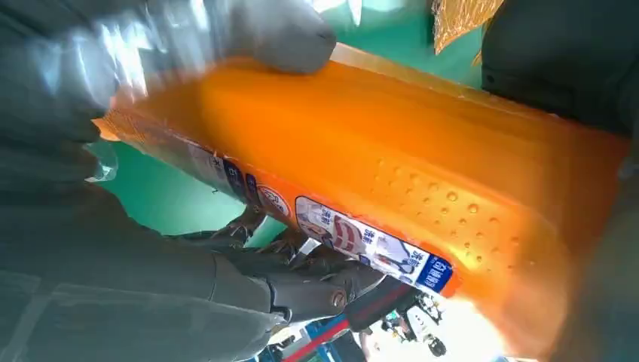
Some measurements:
Compare the depth of the spot at (x=188, y=225) and the spot at (x=150, y=185); which is closer to the camera? Answer in JSON. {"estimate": "spot at (x=150, y=185)"}
Estimate depth: the spot at (x=181, y=225). Measure in cm. Answer in JSON. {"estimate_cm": 46}
In the actual world, the spot at (x=150, y=185) is how far from the spot at (x=188, y=225) (cm)? Answer in JSON. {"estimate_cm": 12}
